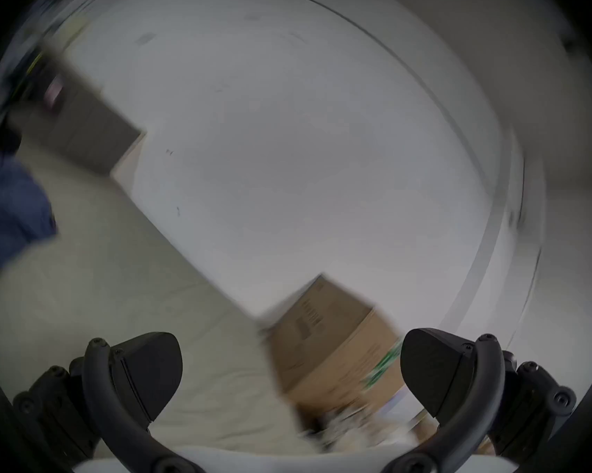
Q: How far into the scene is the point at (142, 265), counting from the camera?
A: About 59.3 cm.
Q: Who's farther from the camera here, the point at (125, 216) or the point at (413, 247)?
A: The point at (413, 247).
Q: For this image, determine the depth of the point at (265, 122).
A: About 114.0 cm.
